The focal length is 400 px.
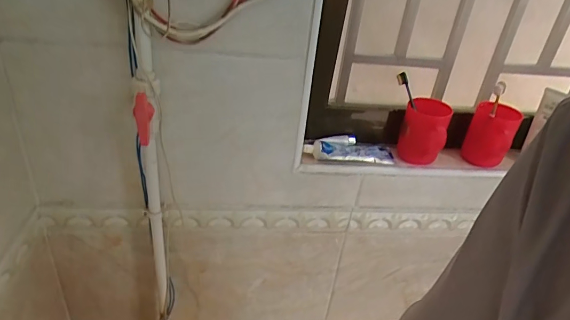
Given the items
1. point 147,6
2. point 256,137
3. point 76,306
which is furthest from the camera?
point 76,306

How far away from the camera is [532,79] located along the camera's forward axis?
0.968m

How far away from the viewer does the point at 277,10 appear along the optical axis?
0.555m

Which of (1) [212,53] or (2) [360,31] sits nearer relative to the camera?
(1) [212,53]

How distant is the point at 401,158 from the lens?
81.1 cm

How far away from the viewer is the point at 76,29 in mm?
551

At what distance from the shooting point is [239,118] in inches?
27.13

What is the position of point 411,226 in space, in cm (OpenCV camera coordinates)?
(27.2, 14.5, 86.3)

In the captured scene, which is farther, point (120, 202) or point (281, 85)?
point (120, 202)

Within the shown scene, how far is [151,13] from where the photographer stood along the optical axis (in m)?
0.535

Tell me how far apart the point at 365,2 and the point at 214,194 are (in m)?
0.513

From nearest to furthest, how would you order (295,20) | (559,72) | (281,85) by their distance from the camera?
(295,20) → (281,85) → (559,72)

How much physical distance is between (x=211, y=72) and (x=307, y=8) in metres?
0.179

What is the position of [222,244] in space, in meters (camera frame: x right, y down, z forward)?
(-0.129, 0.175, 0.832)

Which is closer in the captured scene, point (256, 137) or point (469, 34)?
point (256, 137)

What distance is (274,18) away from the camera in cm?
56.3

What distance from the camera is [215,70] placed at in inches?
24.87

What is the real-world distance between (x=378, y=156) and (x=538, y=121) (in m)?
0.327

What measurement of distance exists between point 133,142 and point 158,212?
137 mm

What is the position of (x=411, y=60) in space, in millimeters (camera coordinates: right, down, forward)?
(298, -236, 942)

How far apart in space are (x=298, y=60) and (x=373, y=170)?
27.4cm

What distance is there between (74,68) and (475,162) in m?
0.742

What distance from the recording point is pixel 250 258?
0.858 m
